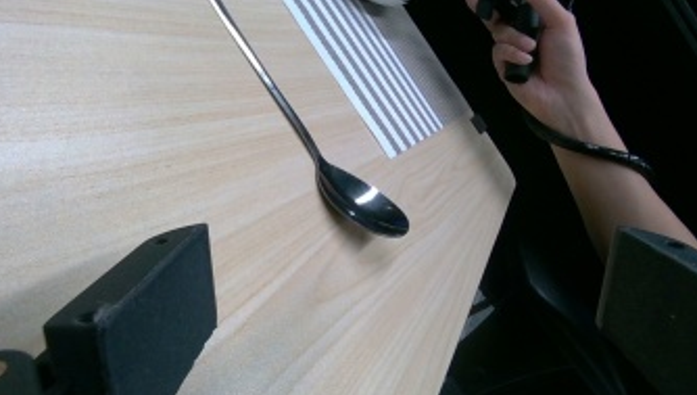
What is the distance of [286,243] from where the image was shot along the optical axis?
17.3cm

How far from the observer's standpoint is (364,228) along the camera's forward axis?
0.219m

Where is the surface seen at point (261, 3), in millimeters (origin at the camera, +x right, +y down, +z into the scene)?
(-49, -110, 262)

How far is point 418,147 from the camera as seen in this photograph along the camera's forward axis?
333mm

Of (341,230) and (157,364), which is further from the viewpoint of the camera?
(341,230)

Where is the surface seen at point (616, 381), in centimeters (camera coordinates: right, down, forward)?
(27.6, 18.9, 44.5)

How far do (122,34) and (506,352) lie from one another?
1.564ft

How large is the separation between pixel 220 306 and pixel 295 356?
0.031 metres

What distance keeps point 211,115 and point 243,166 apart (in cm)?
2.3

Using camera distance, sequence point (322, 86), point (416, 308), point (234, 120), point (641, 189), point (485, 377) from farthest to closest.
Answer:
1. point (485, 377)
2. point (641, 189)
3. point (322, 86)
4. point (416, 308)
5. point (234, 120)

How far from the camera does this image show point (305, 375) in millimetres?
146

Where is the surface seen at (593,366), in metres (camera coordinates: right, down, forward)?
(0.243, 0.168, 0.431)

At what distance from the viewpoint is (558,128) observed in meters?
0.431

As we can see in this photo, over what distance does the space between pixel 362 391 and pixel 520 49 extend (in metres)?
0.373

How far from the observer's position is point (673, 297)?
0.251ft

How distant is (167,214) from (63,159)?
30 millimetres

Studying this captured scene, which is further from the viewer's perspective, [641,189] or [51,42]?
[641,189]

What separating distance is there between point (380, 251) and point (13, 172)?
14.9 centimetres

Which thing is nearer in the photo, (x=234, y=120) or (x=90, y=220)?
(x=90, y=220)

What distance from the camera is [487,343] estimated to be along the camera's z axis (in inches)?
19.78

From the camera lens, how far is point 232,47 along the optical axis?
0.215 m

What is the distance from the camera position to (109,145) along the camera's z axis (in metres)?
0.137

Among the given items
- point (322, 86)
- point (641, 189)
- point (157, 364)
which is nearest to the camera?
point (157, 364)
